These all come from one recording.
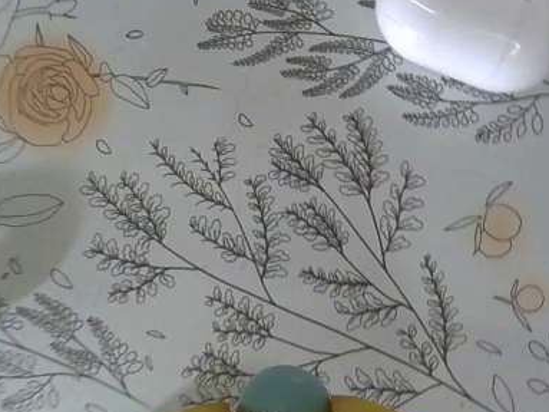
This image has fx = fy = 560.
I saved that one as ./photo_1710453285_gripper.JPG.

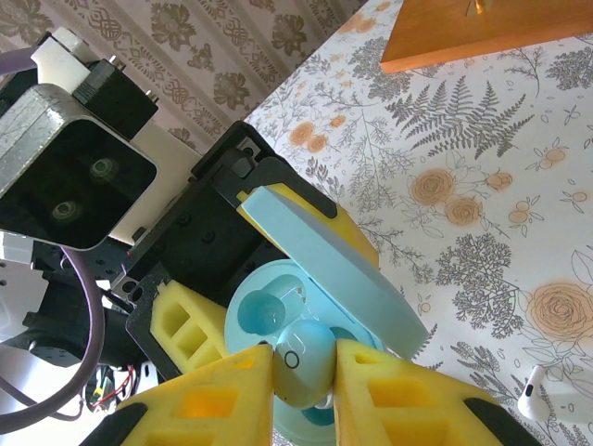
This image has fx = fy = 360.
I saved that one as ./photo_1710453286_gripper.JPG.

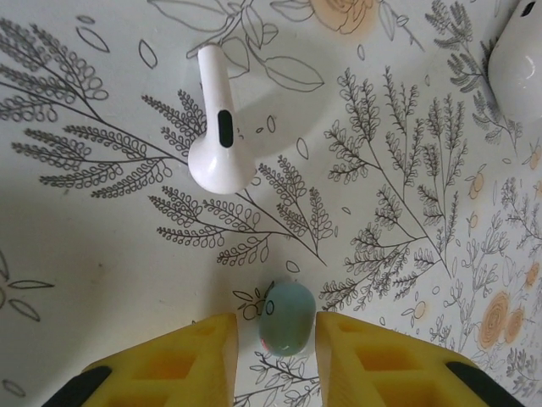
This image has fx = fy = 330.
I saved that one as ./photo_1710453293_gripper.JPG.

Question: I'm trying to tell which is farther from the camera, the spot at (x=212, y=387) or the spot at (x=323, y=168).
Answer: I think the spot at (x=323, y=168).

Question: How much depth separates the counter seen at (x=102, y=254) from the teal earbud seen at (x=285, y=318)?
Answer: The teal earbud seen at (x=285, y=318) is farther by 2.2 cm.

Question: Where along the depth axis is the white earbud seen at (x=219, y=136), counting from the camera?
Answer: About 6.8 cm.

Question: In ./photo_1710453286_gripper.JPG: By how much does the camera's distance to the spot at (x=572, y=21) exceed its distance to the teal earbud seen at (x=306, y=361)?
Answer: 24.4 cm farther.

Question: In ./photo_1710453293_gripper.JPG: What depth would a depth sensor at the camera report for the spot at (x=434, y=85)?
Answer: Its depth is about 12.8 cm.

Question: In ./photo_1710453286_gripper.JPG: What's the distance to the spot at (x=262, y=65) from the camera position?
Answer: About 64.9 cm.

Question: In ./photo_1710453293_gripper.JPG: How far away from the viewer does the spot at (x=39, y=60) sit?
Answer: It's about 6.0 cm away.

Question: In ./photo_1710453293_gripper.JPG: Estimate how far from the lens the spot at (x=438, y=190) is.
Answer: 14.4 cm.

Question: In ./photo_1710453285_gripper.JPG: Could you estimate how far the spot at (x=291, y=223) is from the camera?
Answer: Depth: 14.3 cm.

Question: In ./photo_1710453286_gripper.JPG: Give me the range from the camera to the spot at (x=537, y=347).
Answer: That's 23.8 cm.

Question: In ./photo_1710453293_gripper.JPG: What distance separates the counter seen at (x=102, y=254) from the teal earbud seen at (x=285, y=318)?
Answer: approx 5.1 cm

